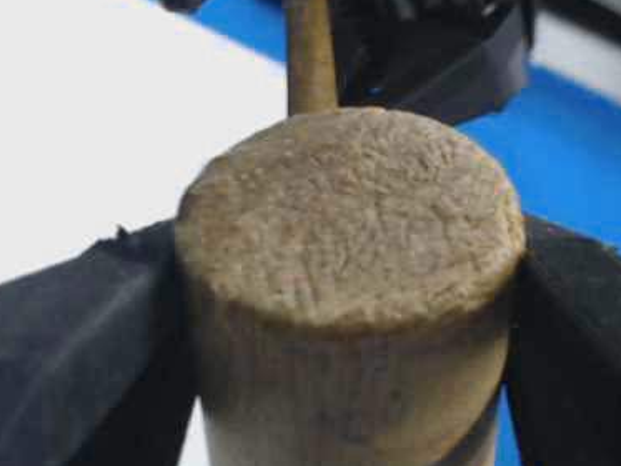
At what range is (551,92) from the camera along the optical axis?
71.3cm

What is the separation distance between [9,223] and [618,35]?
0.563 m

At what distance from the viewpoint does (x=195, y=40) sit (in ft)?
1.906

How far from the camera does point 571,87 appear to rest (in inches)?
28.62

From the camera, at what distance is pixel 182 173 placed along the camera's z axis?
50.2 centimetres

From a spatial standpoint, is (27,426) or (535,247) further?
(535,247)

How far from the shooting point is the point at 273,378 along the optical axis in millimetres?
122

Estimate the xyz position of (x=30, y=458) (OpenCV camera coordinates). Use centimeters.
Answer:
(-2.4, 1.9, 9.2)

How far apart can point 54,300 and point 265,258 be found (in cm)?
2.5

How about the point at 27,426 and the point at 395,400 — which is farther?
the point at 395,400

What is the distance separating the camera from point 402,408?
123mm

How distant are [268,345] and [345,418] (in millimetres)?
13

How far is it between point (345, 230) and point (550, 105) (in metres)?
0.599

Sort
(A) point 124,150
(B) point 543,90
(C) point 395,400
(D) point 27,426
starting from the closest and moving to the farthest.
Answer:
(D) point 27,426 < (C) point 395,400 < (A) point 124,150 < (B) point 543,90

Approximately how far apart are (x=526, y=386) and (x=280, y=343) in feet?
0.115

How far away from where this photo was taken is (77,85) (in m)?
0.515

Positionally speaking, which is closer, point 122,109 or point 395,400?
point 395,400

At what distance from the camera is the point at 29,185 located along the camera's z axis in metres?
0.457

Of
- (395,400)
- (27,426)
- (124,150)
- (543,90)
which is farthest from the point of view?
(543,90)

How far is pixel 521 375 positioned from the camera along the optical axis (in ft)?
0.446

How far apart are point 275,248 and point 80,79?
415 mm

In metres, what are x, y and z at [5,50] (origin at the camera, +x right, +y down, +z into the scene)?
(-0.147, -0.088, 0.511)

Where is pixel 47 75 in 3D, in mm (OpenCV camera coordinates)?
(-126, -76, 511)
